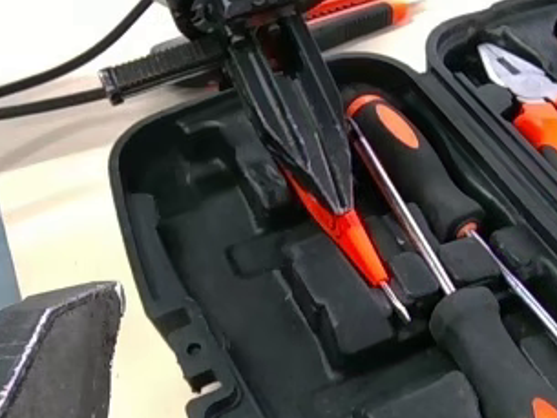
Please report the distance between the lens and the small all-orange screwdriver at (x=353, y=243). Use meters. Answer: 0.259
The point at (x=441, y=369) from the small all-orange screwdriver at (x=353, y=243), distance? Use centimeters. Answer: 5.5
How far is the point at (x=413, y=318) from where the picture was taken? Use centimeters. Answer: 24.4
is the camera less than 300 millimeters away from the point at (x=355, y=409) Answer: yes
